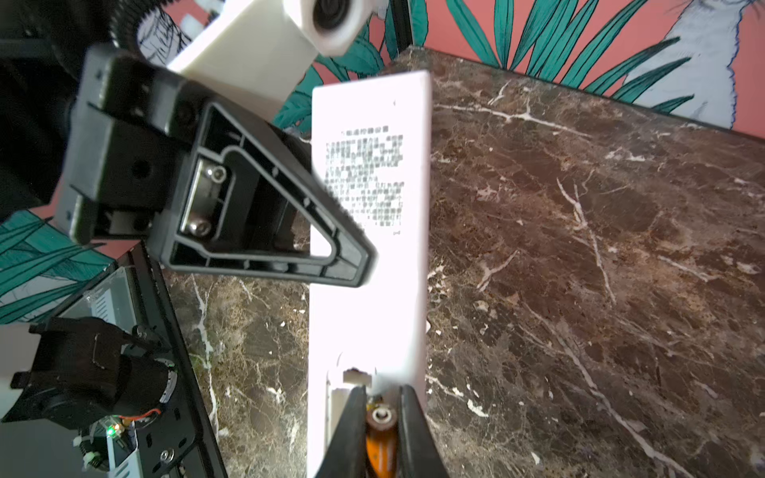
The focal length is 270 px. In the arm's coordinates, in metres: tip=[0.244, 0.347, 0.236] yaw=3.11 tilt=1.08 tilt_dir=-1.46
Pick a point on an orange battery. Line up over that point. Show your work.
Orange battery: pixel (379, 439)
Going straight down, the gripper lands at: (380, 403)
Error right in the picture ≈ 0.003 m
Error up in the picture ≈ -0.010 m
Picture right, in the arm's axes = (cos(yaw), sin(yaw)) = (cos(3.11), sin(3.11)) = (-1.000, 0.032)
Picture up, in the arm's axes = (-sin(yaw), cos(yaw)) = (-0.032, -1.000)
Move = error right × picture right + error up × picture up = 0.003 × (-1.000, 0.032) + (-0.010) × (-0.032, -1.000) = (-0.003, 0.010) m
New position = tip + move = (0.244, 0.347) + (-0.003, 0.010) = (0.241, 0.357) m
Length of the move = √((-0.003)² + 0.010²) = 0.010 m
Already lined up (within 0.02 m)? 0.010 < 0.02, so yes
